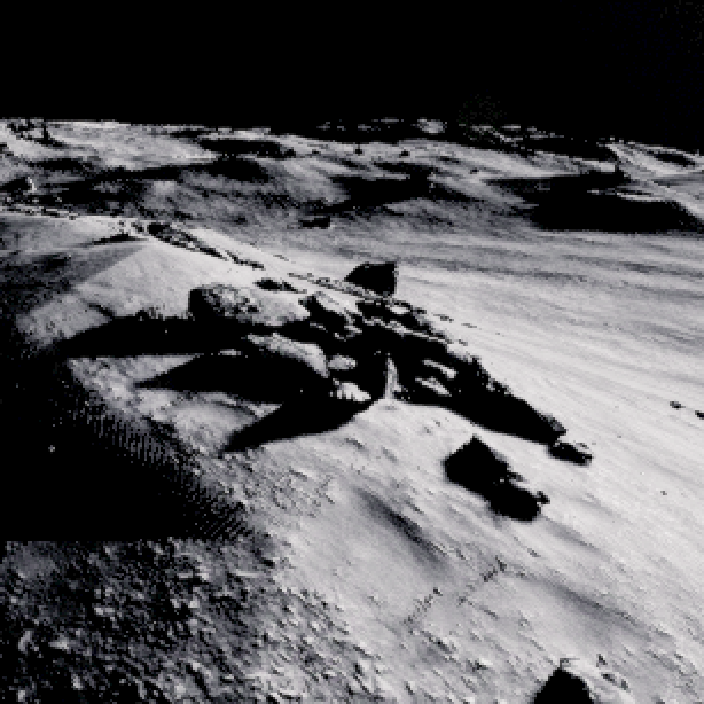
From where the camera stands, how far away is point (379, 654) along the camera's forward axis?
532cm

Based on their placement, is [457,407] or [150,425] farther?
[457,407]

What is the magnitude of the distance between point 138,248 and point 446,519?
10045 millimetres

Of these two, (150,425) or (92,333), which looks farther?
(92,333)

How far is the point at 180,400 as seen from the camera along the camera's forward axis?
325 inches

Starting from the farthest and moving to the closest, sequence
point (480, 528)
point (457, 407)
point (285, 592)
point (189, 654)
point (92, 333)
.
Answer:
point (457, 407), point (92, 333), point (480, 528), point (285, 592), point (189, 654)

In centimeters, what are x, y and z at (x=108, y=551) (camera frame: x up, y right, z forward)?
(-152, -192, 603)

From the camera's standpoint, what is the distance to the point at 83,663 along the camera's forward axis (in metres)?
4.98

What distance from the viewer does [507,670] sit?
5570mm

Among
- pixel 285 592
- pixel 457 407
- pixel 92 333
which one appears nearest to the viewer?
pixel 285 592

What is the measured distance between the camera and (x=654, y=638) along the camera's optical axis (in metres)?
6.49

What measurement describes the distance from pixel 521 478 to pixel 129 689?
4730mm

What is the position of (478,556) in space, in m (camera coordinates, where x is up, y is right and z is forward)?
(-1.73, 1.09, 6.84)

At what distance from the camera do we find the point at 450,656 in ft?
18.1

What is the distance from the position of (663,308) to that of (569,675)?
63.5 metres

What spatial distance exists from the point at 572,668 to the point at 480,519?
2.06 metres

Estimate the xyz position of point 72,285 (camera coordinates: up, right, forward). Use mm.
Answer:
(1104, -4532, 11712)

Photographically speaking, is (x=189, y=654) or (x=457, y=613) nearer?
(x=189, y=654)

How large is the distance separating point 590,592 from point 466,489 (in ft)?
5.22

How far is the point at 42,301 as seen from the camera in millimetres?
10712

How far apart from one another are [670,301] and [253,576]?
6902cm

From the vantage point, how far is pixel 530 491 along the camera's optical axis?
8.01 meters

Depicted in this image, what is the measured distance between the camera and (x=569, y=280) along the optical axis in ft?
249
